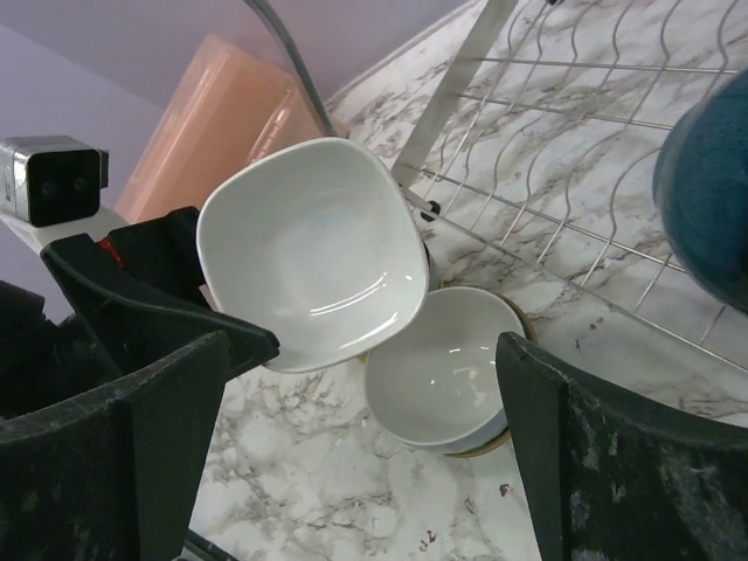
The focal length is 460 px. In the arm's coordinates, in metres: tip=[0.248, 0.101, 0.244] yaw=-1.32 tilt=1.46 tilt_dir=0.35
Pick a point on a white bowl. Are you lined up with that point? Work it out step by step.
White bowl: at (310, 246)
Where the gripper would land if lowered vertically: (633, 446)
Gap right in the picture ≈ -0.055 m
Gap up in the picture ≈ 0.077 m
Picture right, in the arm's axes = (cos(yaw), sin(yaw)) = (cos(-1.32), sin(-1.32)) = (0.248, -0.969)
Picture up, in the arm's axes = (-sin(yaw), cos(yaw)) = (0.969, 0.248)
Move = gap right × picture right + gap up × picture up = -0.055 × (0.248, -0.969) + 0.077 × (0.969, 0.248) = (0.061, 0.072) m
Target = tip + move = (0.248, 0.101) + (0.061, 0.072) = (0.309, 0.173) m
Length of the move = √(0.061² + 0.072²) = 0.094 m
Lined up (within 0.02 m)? 0.094 ≥ 0.02, so no
